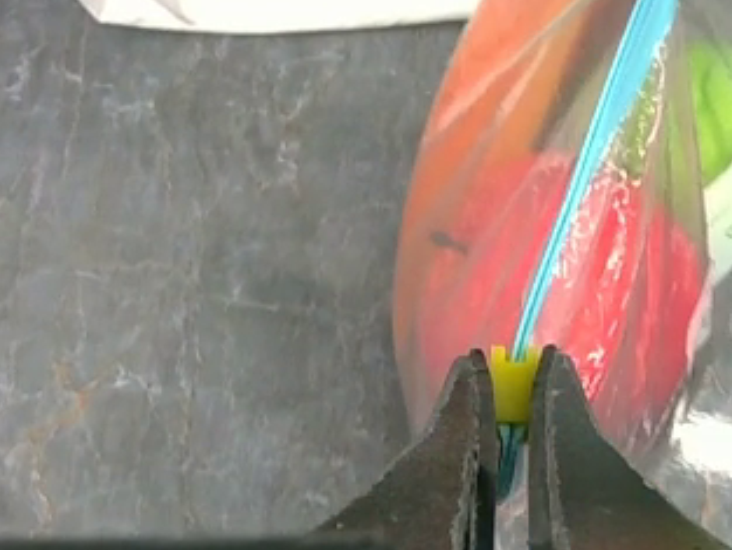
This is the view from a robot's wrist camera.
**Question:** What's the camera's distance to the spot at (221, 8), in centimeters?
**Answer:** 49.5 centimeters

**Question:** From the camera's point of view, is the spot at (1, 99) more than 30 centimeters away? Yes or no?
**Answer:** yes

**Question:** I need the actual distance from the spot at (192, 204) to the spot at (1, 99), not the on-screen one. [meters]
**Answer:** 0.126 meters

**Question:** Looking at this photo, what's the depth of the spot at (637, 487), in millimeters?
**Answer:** 89 millimeters

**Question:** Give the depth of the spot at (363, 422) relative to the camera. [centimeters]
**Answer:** 40.8 centimeters

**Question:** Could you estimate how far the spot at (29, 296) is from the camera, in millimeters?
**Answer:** 462 millimeters

